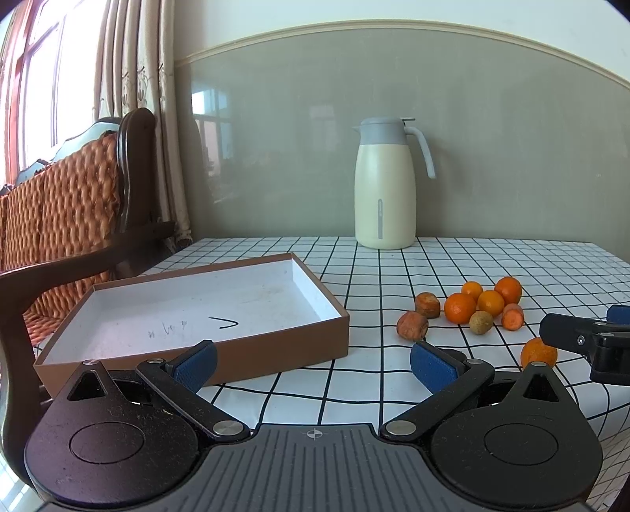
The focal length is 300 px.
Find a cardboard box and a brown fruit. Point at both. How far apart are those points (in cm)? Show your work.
Cardboard box: pixel (270, 317), depth ≈ 36.1 cm
Brown fruit: pixel (412, 326), depth ≈ 28.7 cm
Difference in the image plane ≈ 15.5 cm
Depth difference = 36.1 − 28.7 = 7.4 cm
Total distance = √(difference in the image plane² + depth difference²) = √(15.5² + 7.4²) = 17.2 cm
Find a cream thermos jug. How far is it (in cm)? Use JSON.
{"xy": [384, 175], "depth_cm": 54.3}
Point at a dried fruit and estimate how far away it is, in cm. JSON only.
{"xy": [482, 322], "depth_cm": 28.2}
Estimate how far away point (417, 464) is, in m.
0.048
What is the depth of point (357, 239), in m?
0.630
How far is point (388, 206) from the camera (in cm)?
55.7
